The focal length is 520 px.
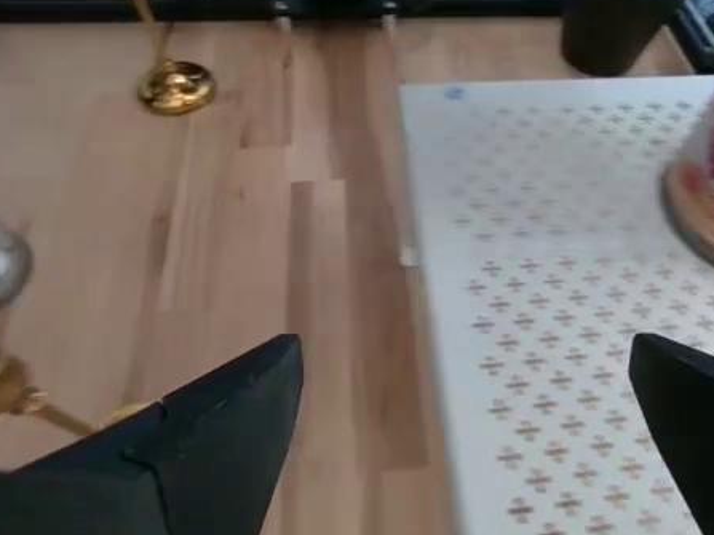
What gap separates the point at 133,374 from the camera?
13.93 inches

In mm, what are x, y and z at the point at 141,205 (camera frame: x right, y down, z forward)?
(-165, -49, 427)

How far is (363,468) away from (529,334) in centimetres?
16.9

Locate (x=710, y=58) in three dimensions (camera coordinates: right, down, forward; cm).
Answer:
(35.2, -21.0, 46.9)

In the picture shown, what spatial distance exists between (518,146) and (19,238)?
1.186ft

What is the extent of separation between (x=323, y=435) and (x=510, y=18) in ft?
1.543

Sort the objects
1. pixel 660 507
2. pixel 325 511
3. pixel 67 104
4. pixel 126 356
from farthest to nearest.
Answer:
pixel 67 104, pixel 126 356, pixel 325 511, pixel 660 507

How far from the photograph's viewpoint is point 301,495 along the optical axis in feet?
1.008

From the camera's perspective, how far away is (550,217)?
213mm

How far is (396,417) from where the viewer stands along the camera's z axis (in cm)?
32.6

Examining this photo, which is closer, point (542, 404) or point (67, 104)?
point (542, 404)

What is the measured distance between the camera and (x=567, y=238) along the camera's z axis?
20.7 centimetres

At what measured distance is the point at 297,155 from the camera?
0.448 metres

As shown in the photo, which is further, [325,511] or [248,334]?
[248,334]

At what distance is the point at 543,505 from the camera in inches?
6.10

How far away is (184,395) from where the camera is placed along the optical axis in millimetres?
80

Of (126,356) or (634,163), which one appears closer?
(634,163)

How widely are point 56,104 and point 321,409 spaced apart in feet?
1.211

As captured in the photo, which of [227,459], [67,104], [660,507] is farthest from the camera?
[67,104]

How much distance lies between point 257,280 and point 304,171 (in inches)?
4.19

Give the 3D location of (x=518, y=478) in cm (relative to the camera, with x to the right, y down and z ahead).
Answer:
(5.2, 6.7, 16.0)

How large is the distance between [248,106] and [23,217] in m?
0.196

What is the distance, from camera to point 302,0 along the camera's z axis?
0.527m
